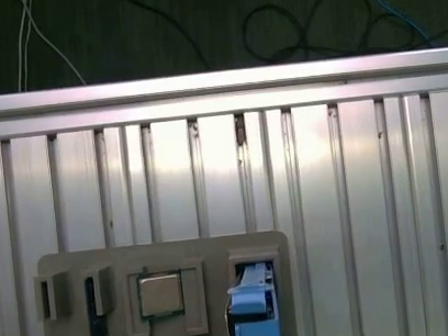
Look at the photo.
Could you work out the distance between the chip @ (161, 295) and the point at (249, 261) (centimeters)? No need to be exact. 8 cm
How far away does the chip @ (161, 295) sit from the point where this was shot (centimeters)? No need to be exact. 35 cm
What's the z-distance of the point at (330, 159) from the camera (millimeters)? 365 mm
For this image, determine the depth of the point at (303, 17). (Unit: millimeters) 1229 mm
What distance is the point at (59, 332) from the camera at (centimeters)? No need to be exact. 36 cm
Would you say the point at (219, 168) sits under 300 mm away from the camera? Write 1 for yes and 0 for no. 0
